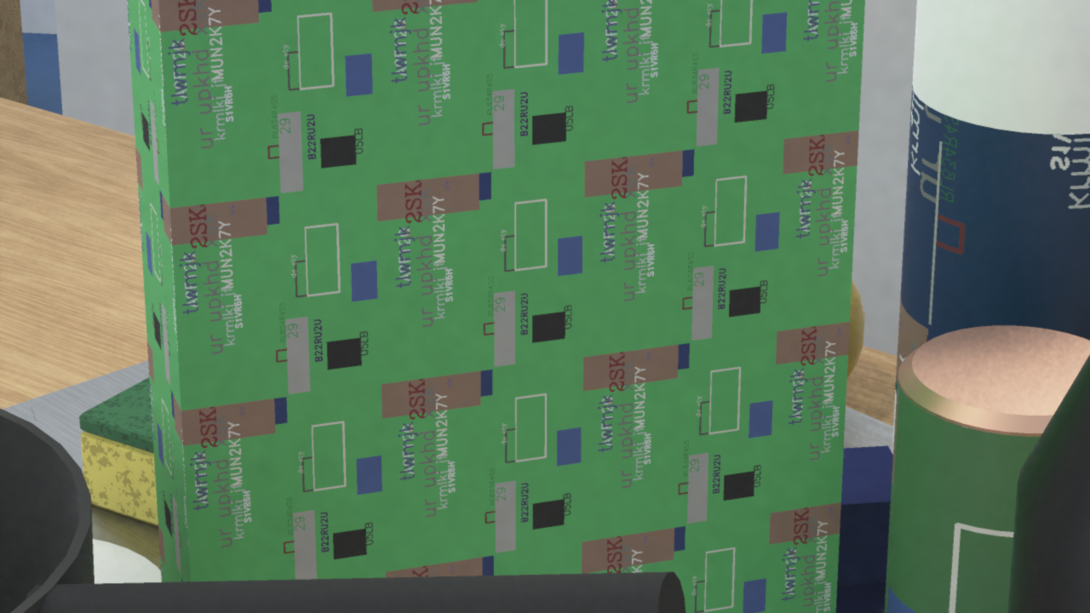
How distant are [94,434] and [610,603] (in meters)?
0.379

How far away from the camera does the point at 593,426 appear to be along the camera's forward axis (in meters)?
0.852

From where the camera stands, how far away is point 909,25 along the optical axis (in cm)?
135.0

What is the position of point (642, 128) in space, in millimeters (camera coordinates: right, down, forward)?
(28, -51, 819)

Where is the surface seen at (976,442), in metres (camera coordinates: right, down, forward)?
(0.128, 0.040, 0.839)

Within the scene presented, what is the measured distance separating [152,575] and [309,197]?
0.220 m

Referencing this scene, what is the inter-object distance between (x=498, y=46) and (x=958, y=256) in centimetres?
23.0

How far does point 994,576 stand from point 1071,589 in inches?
9.89

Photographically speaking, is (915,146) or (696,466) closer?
(696,466)

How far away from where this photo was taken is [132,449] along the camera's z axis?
99.8cm

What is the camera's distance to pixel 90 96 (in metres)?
1.724

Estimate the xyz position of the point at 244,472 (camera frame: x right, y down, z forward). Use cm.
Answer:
(-8.7, 4.8, 82.1)

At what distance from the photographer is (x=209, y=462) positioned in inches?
32.15

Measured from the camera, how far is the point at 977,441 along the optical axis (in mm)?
839

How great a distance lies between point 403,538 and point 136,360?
319 mm

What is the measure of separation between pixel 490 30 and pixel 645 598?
196 millimetres

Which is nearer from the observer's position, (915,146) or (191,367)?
(191,367)

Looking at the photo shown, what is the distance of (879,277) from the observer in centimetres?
140.8

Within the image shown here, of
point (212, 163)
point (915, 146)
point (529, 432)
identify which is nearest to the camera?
point (212, 163)

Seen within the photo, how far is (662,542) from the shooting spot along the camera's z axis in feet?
2.873

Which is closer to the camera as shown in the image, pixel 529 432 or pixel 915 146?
pixel 529 432

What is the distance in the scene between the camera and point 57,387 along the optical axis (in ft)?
3.652

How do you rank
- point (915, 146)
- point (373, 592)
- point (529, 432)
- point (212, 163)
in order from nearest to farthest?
1. point (373, 592)
2. point (212, 163)
3. point (529, 432)
4. point (915, 146)
